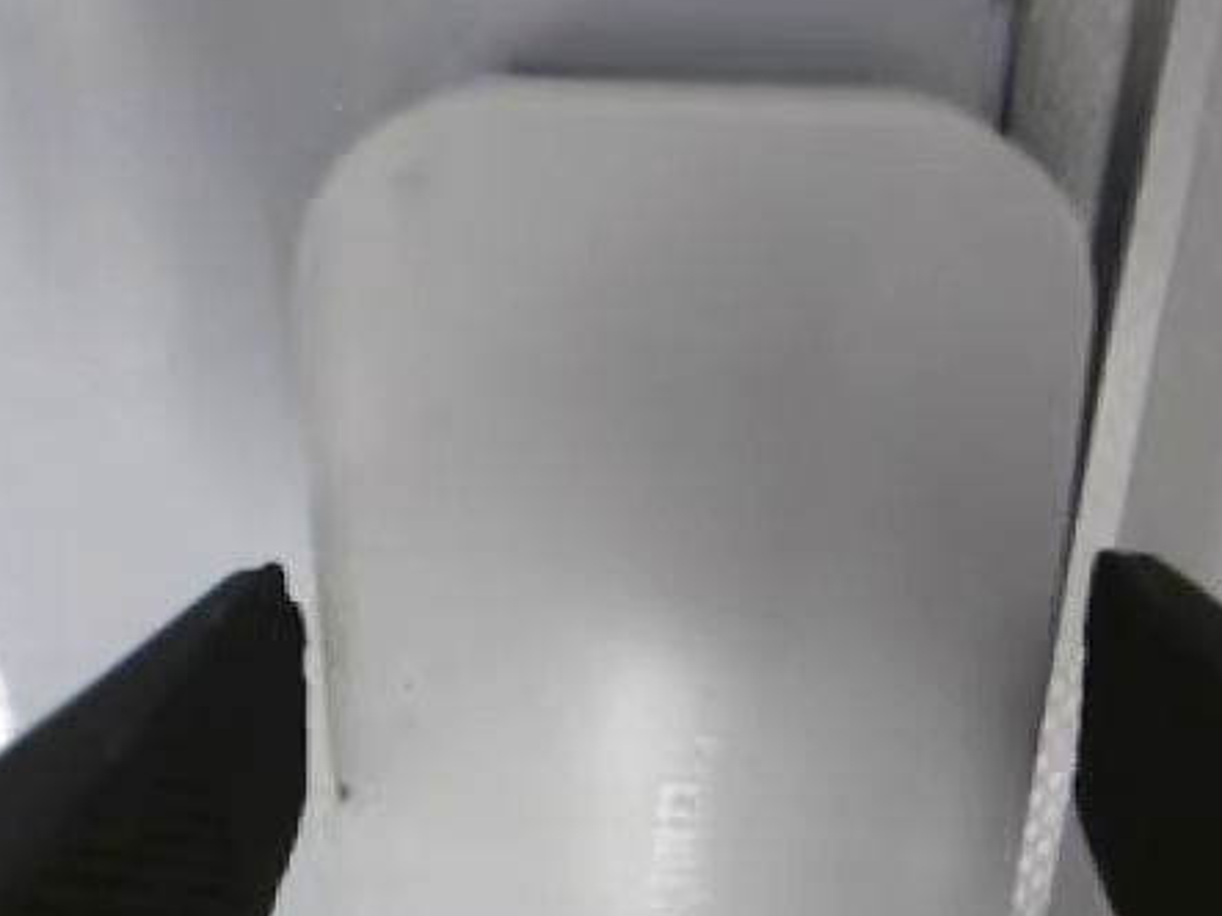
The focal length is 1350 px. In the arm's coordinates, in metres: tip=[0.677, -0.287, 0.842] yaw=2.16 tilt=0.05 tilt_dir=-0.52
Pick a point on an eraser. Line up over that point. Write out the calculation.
Eraser: at (696, 395)
Where the gripper would land: (688, 653)
Gap right in the picture: about 0.001 m
Gap up in the picture: about 0.026 m
Picture right, in the arm's axes = (cos(yaw), sin(yaw)) = (cos(2.16), sin(2.16)) = (-0.556, 0.831)
Picture up, in the arm's axes = (-sin(yaw), cos(yaw)) = (-0.831, -0.556)
Move = gap right * picture right + gap up * picture up = 0.001 * (-0.556, 0.831) + 0.026 * (-0.831, -0.556) = (-0.022, -0.014) m
Target = tip + move = (0.677, -0.287) + (-0.022, -0.014) = (0.655, -0.301) m
Length of the move = sqrt((-0.022)^2 + (-0.014)^2) = 0.026 m
Lined up before moving (within 0.02 m)? 0.026 >= 0.02, so no
